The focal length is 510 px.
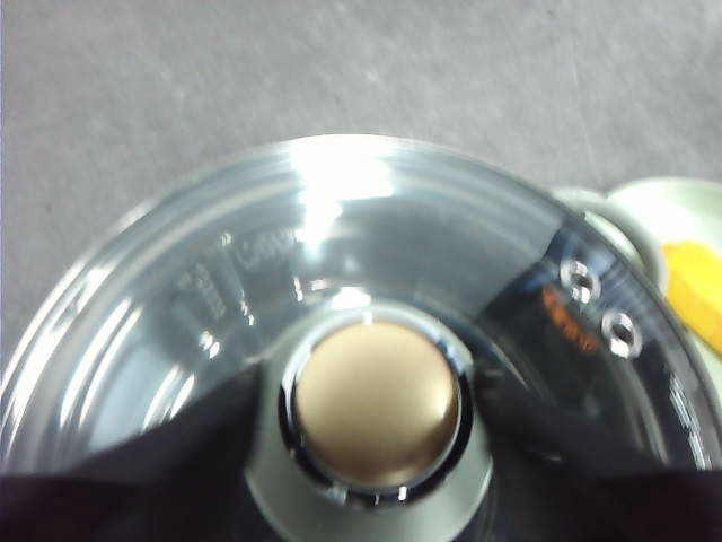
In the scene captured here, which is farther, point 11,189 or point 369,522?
point 11,189

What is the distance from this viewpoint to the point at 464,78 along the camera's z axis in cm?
44.1

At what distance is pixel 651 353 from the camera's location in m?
0.19

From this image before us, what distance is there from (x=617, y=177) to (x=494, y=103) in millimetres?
115

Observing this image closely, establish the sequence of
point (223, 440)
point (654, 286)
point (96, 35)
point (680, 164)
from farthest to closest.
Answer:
point (96, 35) > point (680, 164) > point (654, 286) > point (223, 440)

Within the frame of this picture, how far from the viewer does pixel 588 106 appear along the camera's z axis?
433 millimetres

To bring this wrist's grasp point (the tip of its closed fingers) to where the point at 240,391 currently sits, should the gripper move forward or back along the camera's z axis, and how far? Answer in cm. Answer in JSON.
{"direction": "back", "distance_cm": 2.3}

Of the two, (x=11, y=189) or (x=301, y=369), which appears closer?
(x=301, y=369)

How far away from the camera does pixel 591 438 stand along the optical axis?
89 mm

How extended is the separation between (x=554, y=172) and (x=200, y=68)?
0.989 ft

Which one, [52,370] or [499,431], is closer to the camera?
[499,431]

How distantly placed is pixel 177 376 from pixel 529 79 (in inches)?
14.85

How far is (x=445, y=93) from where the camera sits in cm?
43.2

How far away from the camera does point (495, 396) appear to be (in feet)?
0.36

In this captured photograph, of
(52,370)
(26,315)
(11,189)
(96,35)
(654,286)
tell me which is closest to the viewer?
(52,370)

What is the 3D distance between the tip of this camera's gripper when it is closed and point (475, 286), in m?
0.11

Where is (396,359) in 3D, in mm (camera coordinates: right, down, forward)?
(7, 21, 125)

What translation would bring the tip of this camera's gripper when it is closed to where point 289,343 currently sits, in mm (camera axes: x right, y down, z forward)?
(-22, -7, 10)

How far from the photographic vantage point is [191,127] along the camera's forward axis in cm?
40.1

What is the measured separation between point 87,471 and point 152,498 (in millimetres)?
14

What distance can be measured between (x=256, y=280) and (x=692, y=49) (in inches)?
18.56

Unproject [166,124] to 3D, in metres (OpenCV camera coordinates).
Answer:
(-0.158, -0.115, 0.402)

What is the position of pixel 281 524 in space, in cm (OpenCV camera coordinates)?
(-2.2, 6.2, 12.7)

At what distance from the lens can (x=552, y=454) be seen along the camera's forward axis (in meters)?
0.09

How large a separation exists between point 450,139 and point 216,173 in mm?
242

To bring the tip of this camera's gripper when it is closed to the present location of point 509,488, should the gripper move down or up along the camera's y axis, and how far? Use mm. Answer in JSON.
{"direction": "down", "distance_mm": 17}

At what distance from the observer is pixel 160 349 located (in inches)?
8.48
